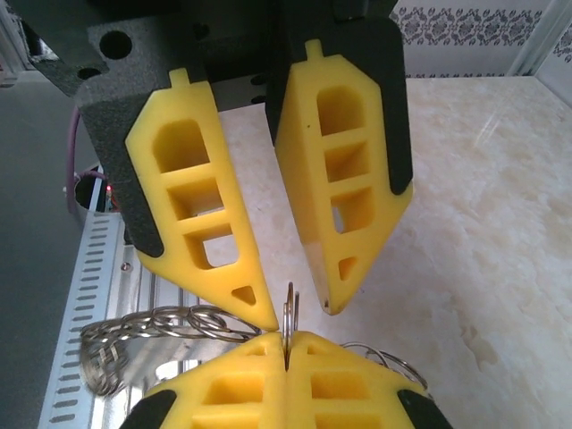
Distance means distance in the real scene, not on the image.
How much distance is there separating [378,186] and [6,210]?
481mm

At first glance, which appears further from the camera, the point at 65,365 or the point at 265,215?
the point at 265,215

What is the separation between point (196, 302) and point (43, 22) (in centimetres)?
31.9

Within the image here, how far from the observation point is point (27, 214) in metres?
0.412

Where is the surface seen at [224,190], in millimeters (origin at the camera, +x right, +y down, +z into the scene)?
(-14, -6, 80)

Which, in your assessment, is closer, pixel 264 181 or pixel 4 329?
pixel 4 329

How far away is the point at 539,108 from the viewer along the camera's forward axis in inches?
26.01

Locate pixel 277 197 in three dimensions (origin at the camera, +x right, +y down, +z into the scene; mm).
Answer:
(-11, -28, 463)

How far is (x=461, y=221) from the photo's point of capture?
463 millimetres

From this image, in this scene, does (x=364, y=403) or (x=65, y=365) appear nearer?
(x=364, y=403)

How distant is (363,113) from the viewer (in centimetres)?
8.3

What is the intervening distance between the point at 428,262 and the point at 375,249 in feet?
1.180

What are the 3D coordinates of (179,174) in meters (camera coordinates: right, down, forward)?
(-0.024, -0.010, 0.078)

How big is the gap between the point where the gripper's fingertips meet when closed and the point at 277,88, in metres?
0.073

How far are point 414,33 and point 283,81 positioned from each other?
74.0 cm

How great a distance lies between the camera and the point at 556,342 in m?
0.365

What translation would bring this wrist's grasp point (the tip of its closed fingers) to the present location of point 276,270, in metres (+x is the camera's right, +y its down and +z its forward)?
(-0.011, 0.023, 0.299)

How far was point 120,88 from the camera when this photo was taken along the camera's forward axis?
73mm

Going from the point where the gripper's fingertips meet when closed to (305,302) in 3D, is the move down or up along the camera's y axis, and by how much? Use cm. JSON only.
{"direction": "down", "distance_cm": 5.4}

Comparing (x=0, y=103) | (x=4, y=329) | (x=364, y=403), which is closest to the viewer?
(x=364, y=403)

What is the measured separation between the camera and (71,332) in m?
0.331

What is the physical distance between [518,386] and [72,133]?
1.607 feet

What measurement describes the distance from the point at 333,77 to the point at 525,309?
0.421 metres

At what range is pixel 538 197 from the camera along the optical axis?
0.504 meters

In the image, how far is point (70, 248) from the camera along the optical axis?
38.8cm

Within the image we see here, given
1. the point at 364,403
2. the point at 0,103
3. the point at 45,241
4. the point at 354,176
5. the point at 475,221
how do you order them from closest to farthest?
1. the point at 364,403
2. the point at 354,176
3. the point at 45,241
4. the point at 475,221
5. the point at 0,103

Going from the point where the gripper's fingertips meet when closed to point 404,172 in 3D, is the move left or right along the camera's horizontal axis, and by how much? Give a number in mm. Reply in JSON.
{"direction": "right", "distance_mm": 29}
